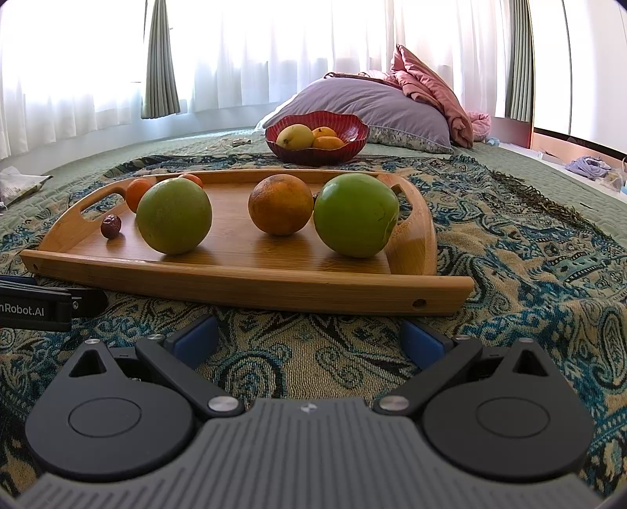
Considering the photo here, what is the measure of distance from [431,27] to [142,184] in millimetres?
1751

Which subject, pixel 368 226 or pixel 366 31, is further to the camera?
pixel 366 31

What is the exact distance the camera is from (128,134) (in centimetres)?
140.6

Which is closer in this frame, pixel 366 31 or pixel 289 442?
pixel 289 442

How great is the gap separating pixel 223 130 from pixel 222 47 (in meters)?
0.554

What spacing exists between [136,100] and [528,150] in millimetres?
2281

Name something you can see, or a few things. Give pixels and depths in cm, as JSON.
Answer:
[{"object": "grey pillow", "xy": [376, 102], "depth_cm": 86.6}, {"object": "pink blanket", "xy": [426, 86], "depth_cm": 91.0}, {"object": "ribbed red bowl", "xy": [352, 132], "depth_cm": 60.6}, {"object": "yellow fruit", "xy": [294, 136], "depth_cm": 53.0}]

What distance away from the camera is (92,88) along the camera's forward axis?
1.001m

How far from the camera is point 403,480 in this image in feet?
0.114

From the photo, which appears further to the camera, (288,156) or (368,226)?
(288,156)

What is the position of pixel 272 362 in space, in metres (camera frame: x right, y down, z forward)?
(-0.018, 0.053, 0.130)

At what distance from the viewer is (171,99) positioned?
1.469 meters

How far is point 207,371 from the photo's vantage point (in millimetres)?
123

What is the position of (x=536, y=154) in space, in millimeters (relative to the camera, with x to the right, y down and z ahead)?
(1075, -453, 1024)

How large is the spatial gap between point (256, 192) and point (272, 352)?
0.427 ft

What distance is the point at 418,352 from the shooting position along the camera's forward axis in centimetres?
11.0

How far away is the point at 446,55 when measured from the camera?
127.8 centimetres

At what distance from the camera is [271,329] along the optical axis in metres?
0.152
